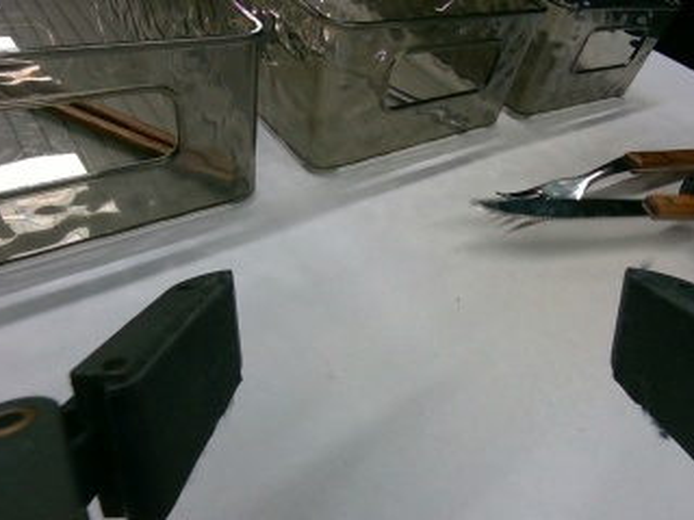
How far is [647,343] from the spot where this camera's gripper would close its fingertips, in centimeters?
4.7

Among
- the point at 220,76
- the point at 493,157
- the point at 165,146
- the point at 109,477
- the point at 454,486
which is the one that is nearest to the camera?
the point at 109,477

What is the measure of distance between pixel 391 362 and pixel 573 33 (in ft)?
0.822

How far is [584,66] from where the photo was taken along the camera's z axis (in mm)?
320

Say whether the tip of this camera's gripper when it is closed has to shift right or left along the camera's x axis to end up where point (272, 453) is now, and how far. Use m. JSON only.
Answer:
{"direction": "left", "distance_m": 0.042}

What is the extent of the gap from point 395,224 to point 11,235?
0.149 meters

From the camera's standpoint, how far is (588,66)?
1.061 ft

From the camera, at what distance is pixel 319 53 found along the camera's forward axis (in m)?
0.201

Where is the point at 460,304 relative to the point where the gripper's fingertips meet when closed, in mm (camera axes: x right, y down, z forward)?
(29, 11, 85)

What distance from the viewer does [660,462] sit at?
158 millimetres

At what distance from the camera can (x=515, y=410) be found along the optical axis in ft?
0.542

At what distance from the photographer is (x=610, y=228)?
0.252 m

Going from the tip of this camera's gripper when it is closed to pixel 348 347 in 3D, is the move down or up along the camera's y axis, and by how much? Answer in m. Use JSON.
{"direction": "down", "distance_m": 0.025}

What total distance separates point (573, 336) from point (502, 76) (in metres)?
0.165

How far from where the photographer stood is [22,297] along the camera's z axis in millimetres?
171

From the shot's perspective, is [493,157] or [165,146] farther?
[493,157]

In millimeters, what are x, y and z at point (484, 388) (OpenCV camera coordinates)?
(51, 48, 170)

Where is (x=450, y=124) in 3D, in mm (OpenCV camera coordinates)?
(63, -82, 279)

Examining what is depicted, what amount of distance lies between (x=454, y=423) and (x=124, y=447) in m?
0.120

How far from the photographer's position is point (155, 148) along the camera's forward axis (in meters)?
0.229

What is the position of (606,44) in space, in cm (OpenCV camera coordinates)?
(18.2, -15.2, 31.4)

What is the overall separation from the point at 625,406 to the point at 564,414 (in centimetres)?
2.8

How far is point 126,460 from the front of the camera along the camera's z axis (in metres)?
0.064

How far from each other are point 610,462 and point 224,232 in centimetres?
17.3

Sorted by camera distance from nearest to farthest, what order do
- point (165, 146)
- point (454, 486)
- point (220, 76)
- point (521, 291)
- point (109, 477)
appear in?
point (109, 477)
point (454, 486)
point (220, 76)
point (521, 291)
point (165, 146)

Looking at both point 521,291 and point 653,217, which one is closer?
point 521,291

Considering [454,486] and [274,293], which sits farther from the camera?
[274,293]
